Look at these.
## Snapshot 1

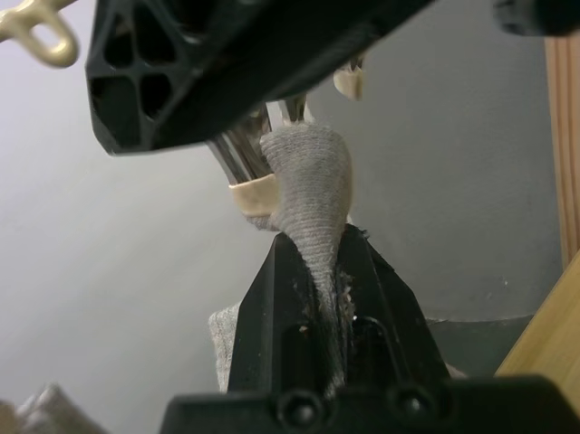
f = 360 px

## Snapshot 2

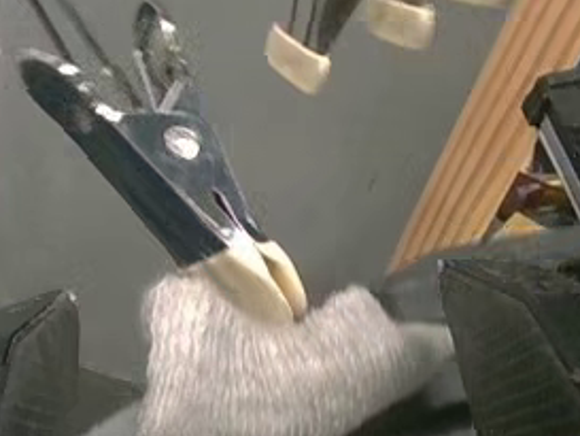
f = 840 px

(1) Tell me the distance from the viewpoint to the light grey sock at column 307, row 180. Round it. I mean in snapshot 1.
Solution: 3 in.
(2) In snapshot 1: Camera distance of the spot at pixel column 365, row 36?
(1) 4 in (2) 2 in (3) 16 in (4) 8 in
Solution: 2
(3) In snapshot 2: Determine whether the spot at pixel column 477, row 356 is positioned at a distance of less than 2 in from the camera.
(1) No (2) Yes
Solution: 1
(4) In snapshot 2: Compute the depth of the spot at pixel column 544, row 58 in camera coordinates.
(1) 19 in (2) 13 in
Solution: 1
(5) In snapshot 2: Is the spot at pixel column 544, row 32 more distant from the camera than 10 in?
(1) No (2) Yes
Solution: 2
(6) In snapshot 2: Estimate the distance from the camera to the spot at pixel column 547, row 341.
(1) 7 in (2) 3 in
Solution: 2
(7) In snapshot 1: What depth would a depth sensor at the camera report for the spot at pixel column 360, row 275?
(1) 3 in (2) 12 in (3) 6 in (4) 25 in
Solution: 1
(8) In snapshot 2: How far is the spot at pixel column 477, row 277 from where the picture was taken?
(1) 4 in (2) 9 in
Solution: 1
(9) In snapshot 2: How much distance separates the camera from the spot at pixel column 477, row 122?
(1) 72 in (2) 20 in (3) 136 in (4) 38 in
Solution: 2
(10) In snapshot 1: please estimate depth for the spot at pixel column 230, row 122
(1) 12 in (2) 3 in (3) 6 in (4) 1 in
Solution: 2
